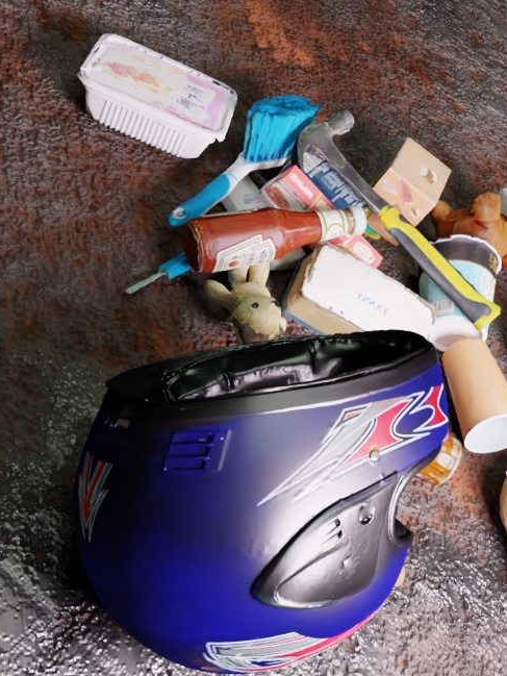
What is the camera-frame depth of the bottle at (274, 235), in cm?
103.6
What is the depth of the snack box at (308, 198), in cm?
112.6
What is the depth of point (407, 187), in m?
1.234
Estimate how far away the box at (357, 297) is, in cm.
109.8
